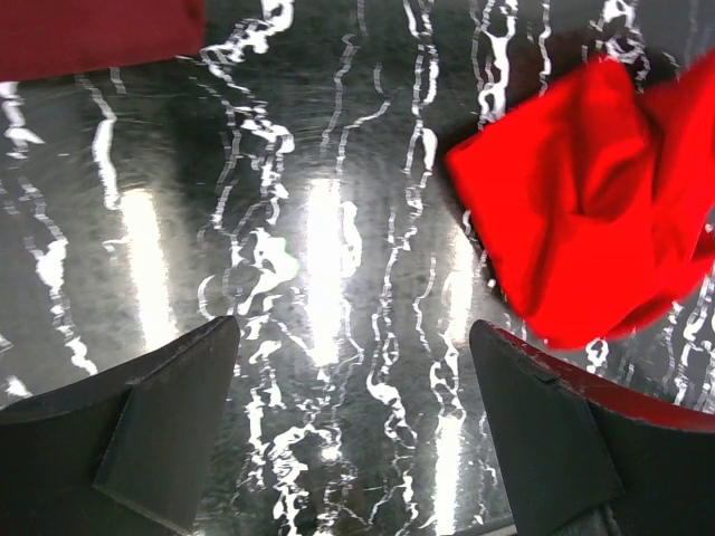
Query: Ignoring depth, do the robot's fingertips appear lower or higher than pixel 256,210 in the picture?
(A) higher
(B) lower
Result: (B)
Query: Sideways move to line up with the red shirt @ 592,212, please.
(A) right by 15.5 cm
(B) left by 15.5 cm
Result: (A)
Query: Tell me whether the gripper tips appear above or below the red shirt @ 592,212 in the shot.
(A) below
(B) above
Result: (A)
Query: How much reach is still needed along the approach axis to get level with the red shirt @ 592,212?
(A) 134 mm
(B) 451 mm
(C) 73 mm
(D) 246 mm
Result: (A)
